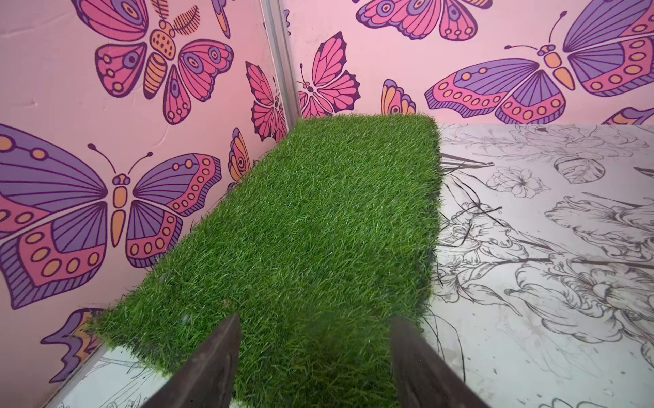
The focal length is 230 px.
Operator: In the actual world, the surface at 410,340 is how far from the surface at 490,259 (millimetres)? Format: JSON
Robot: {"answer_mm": 192}
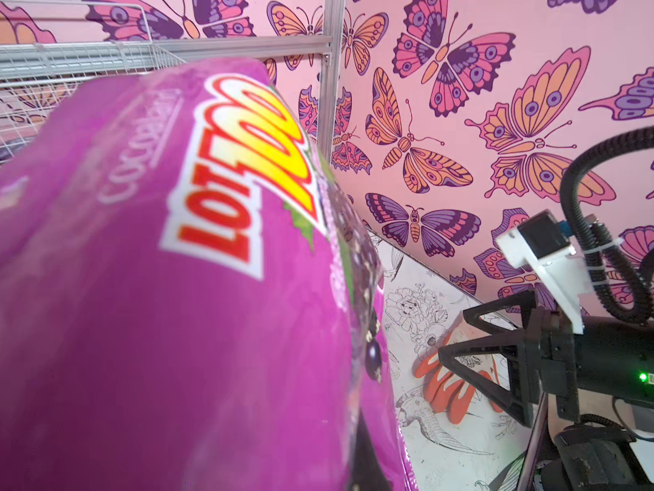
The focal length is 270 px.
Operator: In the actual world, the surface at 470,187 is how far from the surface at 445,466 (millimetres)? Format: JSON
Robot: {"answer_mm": 493}
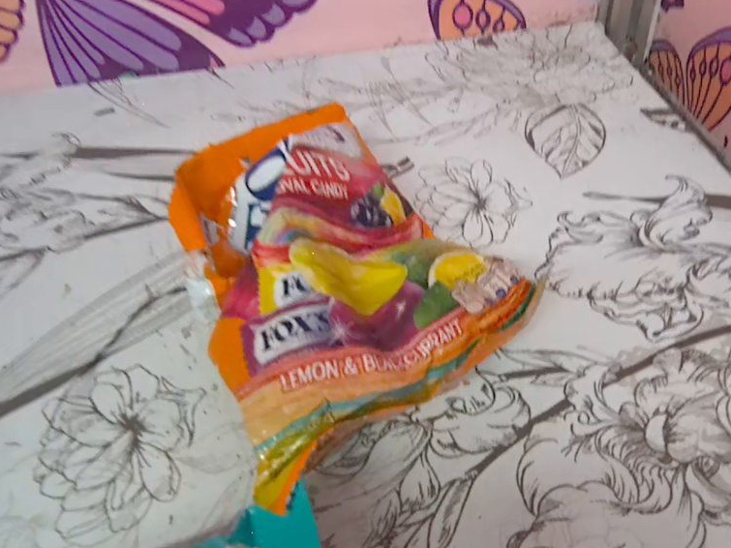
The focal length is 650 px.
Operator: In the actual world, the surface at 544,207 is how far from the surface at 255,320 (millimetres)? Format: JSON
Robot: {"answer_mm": 165}
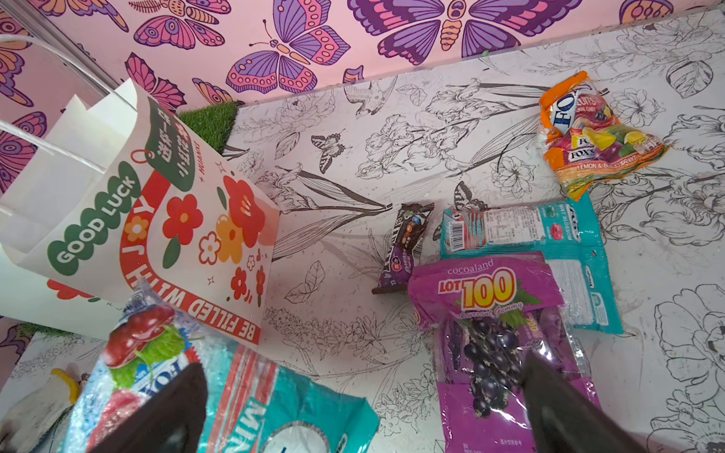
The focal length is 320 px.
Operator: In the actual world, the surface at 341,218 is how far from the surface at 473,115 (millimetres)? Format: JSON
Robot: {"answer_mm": 256}
